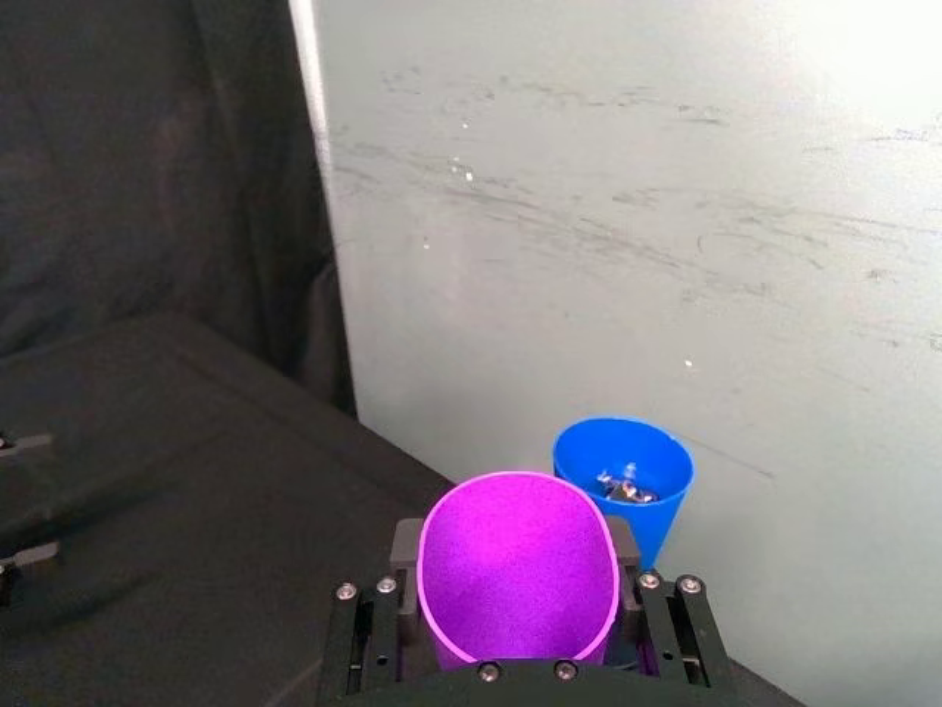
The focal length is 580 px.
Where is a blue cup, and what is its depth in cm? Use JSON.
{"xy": [633, 449], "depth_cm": 29.6}
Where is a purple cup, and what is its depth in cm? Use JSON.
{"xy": [518, 566], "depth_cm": 16.9}
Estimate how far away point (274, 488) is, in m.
0.497
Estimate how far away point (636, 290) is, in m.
0.615
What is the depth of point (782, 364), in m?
0.534
